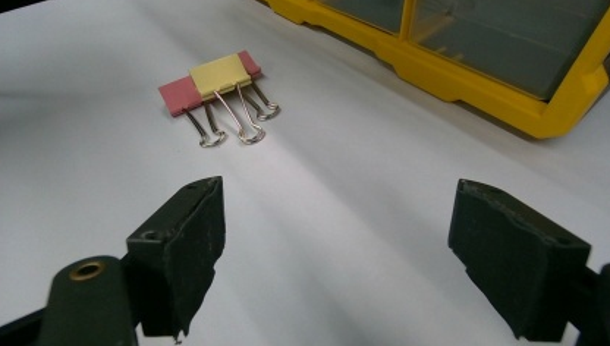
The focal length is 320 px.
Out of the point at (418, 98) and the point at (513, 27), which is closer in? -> The point at (513, 27).
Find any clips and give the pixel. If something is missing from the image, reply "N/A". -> (216, 79)
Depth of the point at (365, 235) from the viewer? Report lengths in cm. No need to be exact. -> Approx. 18 centimeters.
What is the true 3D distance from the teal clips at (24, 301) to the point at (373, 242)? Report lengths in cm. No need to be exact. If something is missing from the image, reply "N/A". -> N/A
